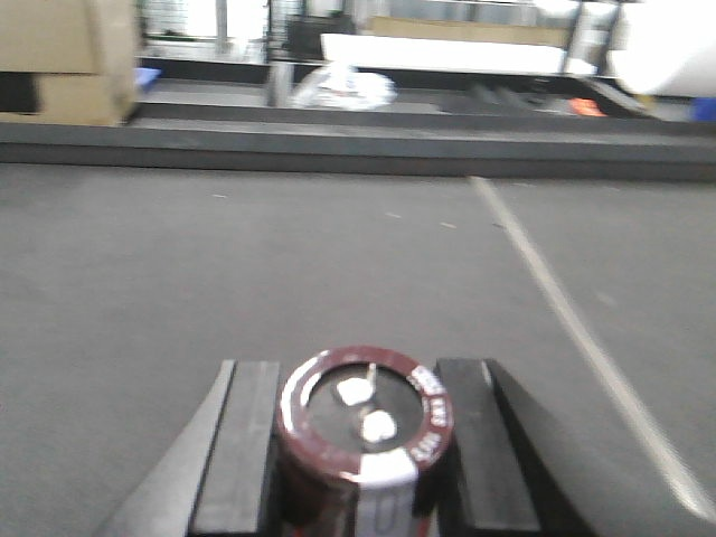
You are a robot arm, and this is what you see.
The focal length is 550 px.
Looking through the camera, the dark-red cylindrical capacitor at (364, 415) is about 0.09m away.
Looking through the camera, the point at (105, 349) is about 0.63m away.
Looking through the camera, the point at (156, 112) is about 1.30m away.
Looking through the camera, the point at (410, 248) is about 0.85m away.
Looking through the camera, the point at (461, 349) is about 0.66m away.
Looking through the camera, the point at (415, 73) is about 1.91m away.
